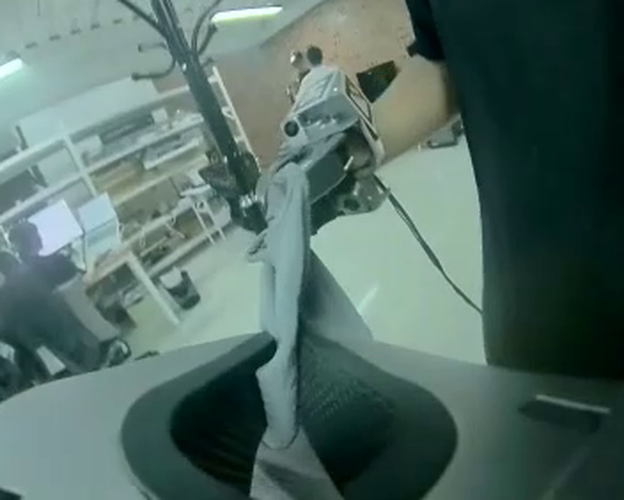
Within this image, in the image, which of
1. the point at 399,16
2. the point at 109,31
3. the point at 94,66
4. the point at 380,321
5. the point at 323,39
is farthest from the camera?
the point at 323,39

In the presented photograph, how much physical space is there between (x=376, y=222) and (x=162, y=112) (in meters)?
2.820

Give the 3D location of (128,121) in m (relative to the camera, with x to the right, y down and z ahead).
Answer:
(-2.075, -1.402, 2.347)

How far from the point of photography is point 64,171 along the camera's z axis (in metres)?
2.371

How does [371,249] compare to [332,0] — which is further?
[332,0]

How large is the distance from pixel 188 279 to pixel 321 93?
6.941 feet

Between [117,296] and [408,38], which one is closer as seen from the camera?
[117,296]

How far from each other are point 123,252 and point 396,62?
3723mm

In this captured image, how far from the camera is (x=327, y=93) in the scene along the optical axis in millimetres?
247

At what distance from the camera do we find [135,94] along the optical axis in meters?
2.788

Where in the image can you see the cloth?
(282, 332)

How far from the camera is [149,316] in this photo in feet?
6.990

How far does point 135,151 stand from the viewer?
2277mm

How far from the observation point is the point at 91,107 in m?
2.426

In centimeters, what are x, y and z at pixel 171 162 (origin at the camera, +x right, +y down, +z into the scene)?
(-154.6, -93.3, 255.2)

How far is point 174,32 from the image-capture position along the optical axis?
0.424 metres

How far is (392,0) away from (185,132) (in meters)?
3.102

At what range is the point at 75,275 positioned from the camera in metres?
1.108
